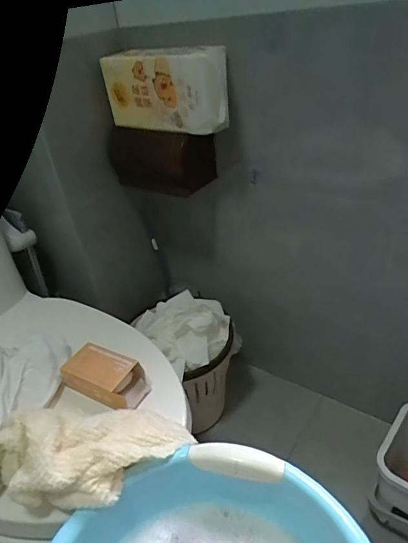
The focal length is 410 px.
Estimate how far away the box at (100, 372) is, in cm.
60.7
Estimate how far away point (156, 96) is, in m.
0.744
